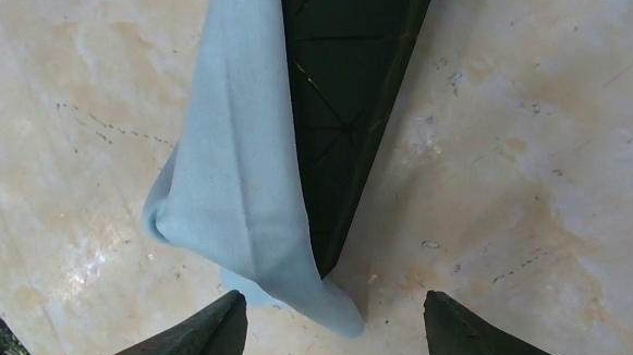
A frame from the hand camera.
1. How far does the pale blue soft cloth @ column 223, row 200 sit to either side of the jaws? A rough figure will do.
left by 34mm
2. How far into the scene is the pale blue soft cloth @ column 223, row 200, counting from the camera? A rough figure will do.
129mm
